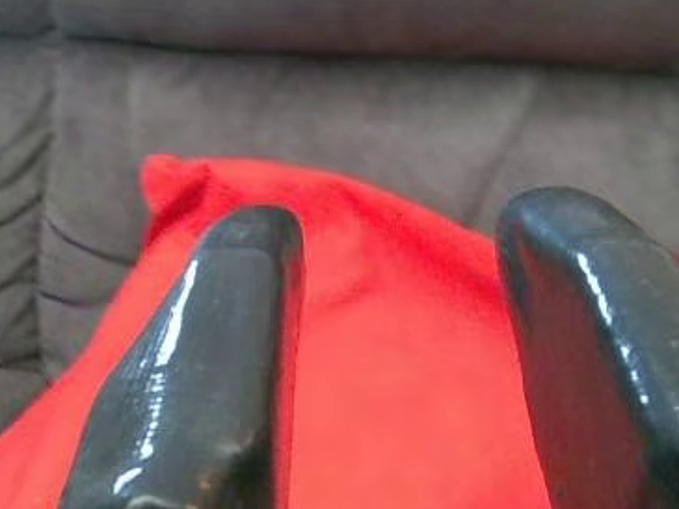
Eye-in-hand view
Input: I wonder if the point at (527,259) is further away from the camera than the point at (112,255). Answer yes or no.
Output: No.
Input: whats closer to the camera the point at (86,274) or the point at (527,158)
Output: point at (527,158)
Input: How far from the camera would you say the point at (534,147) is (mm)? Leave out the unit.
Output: 503
